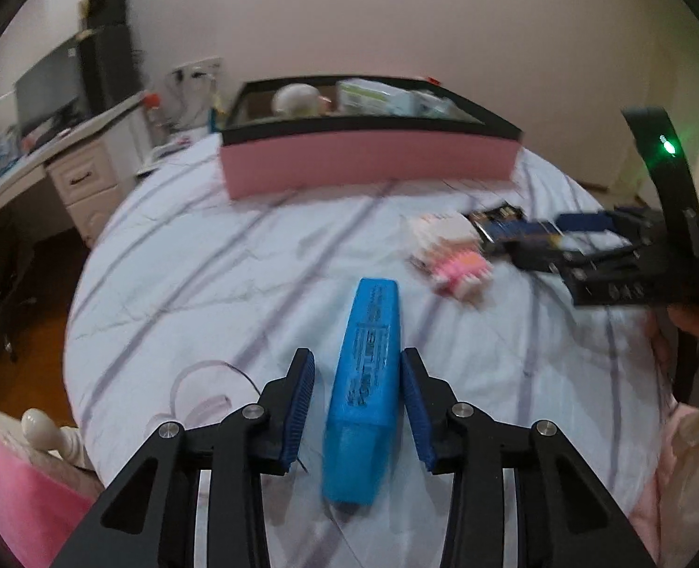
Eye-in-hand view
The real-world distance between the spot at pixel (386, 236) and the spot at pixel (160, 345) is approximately 0.15 m.
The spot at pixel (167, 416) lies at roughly 0.10 m from the camera.
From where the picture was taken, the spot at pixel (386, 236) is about 0.18 m away.
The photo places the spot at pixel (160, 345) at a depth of 0.12 m.
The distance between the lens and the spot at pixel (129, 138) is 0.77 m.
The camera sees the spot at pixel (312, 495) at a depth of 0.09 m.
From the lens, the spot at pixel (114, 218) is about 0.20 m away.
